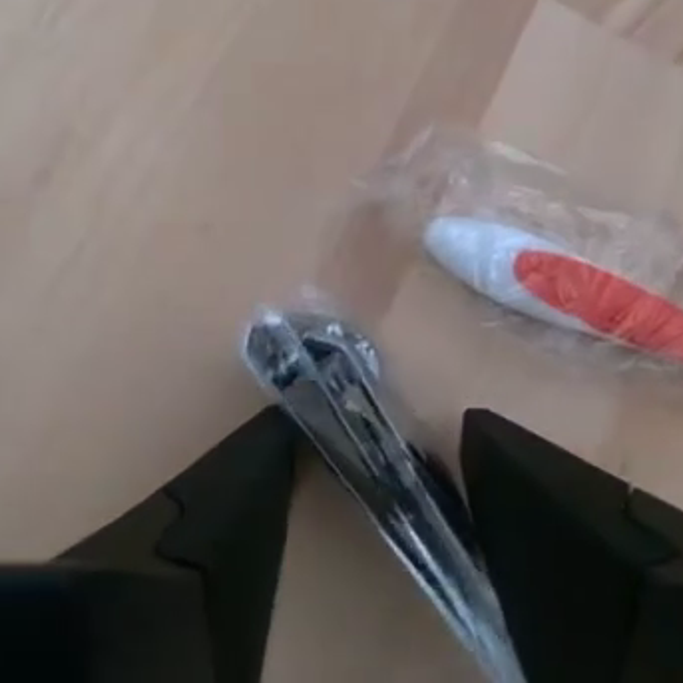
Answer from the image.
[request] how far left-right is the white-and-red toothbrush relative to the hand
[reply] right 46 mm
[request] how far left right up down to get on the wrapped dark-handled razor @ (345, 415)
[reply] left 6 mm, up 14 mm
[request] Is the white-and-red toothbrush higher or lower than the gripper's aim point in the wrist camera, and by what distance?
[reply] up 21 mm
